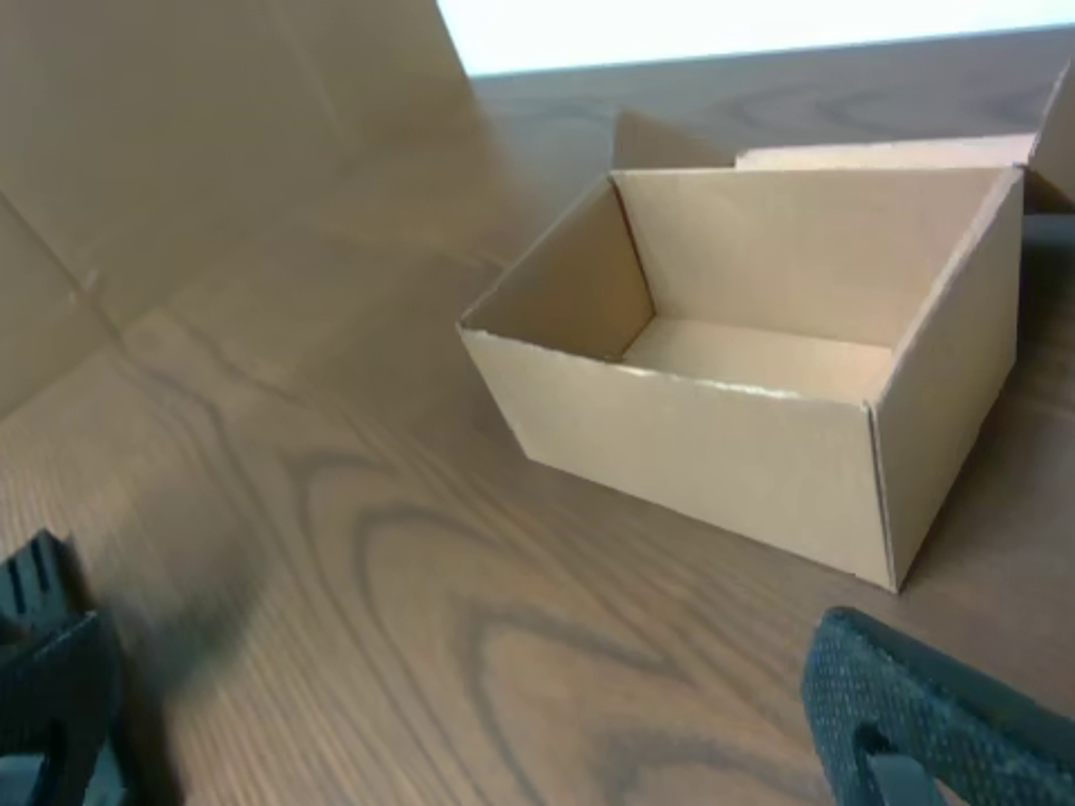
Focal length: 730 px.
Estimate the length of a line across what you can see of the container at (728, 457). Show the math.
True span ≈ 20.6 cm
Opposite edges: (615, 170), (1009, 368)
Span in pixels = √((1009 - 615)² + (368 - 170)²) = 441 px
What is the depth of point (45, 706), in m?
0.081
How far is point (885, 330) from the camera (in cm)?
34.9
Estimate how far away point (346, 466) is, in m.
0.479
